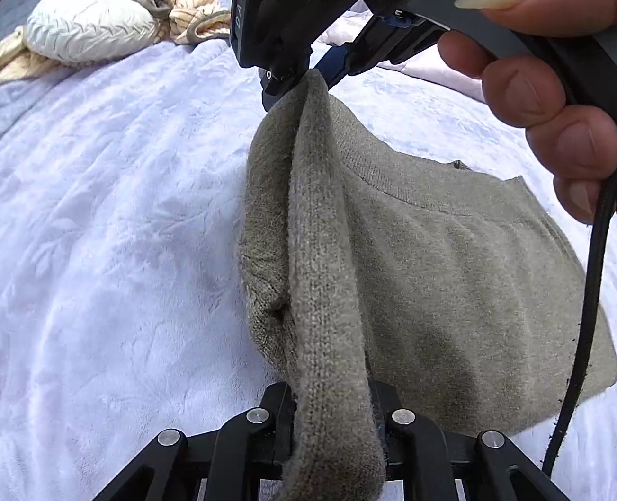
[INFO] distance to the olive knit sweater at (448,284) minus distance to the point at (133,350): 48 millimeters
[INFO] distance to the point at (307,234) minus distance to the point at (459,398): -41 millimeters
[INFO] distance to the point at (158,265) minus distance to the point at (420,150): -132 millimeters
